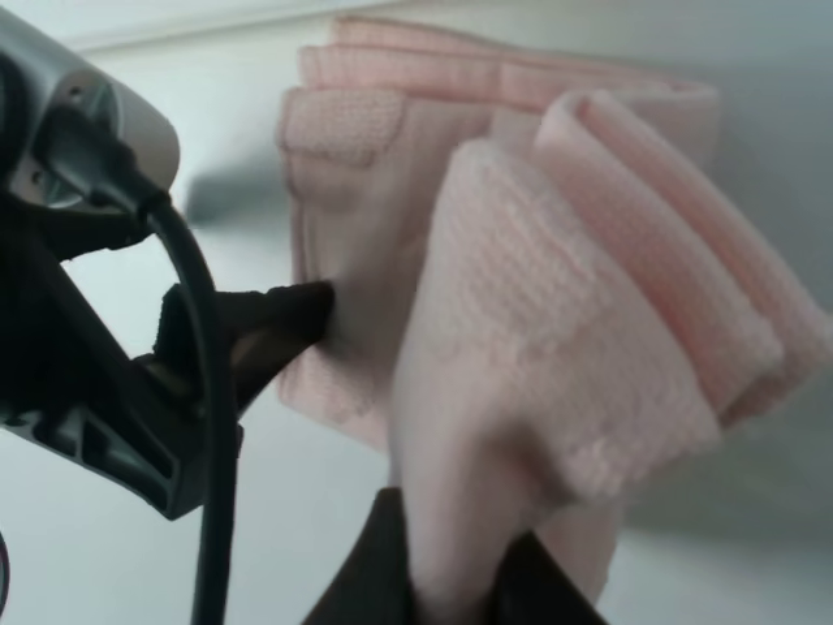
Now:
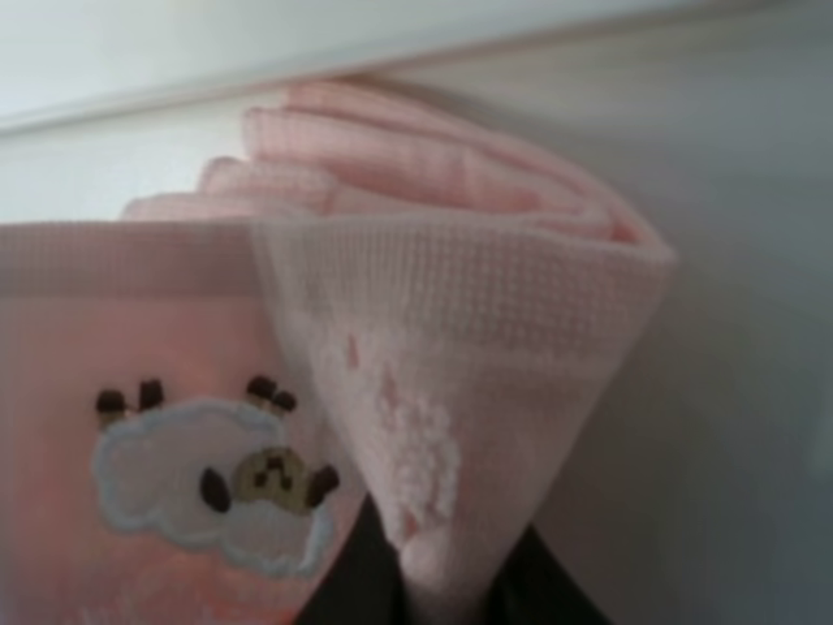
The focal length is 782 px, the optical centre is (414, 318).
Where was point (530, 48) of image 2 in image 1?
out of view
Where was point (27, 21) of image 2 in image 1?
out of view
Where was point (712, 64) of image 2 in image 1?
out of view
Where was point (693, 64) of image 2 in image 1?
out of view
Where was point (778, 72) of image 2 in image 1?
out of view
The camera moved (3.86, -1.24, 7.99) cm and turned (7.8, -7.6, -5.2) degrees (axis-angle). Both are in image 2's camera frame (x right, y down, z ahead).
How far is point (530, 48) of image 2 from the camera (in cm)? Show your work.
Match in image 1: out of view, so can't triangulate
Estimated depth ≈ 12.8 cm
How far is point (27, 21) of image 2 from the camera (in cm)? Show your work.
Match in image 1: out of view, so can't triangulate
Estimated depth ≈ 26.5 cm
